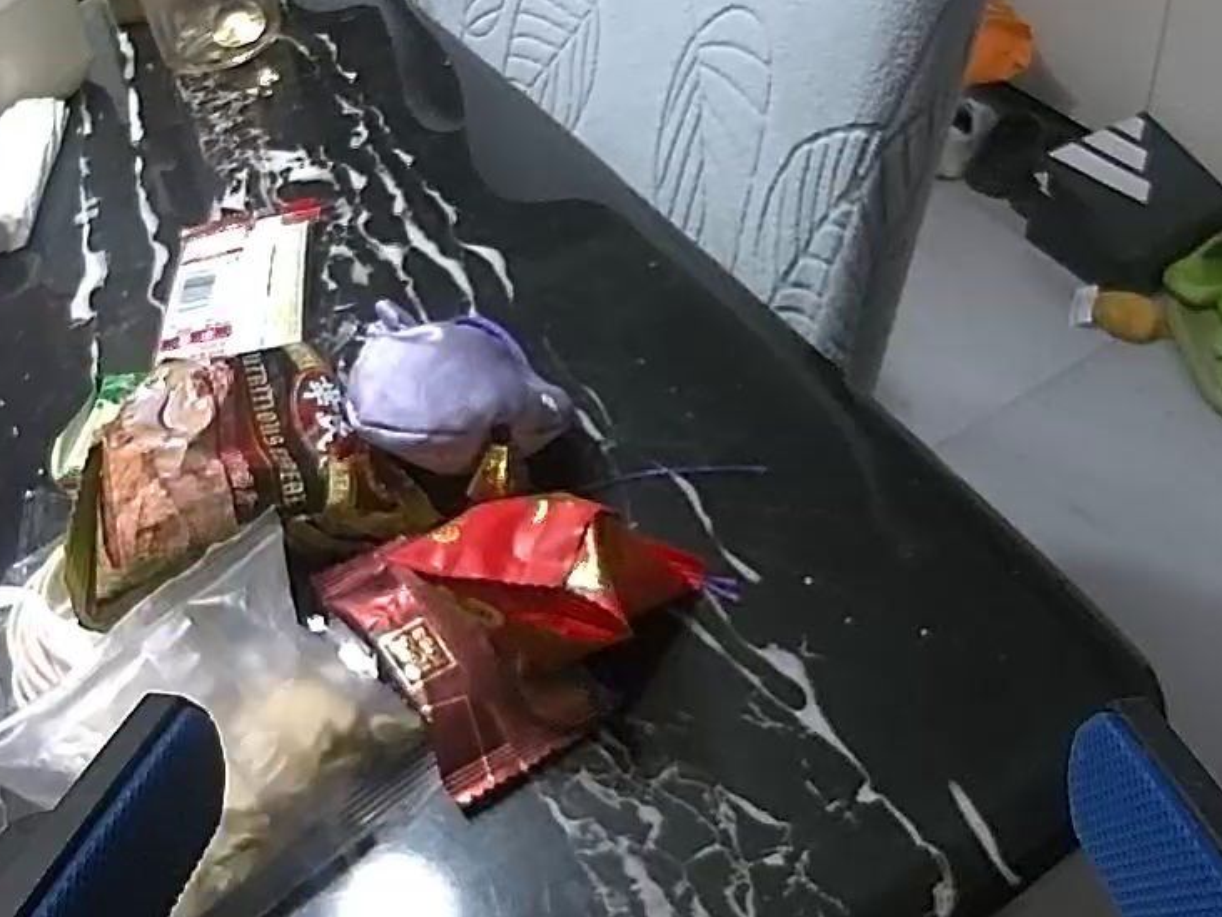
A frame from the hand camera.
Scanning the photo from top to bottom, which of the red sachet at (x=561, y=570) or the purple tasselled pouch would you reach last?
the red sachet
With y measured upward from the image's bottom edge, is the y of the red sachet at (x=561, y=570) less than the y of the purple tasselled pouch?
yes
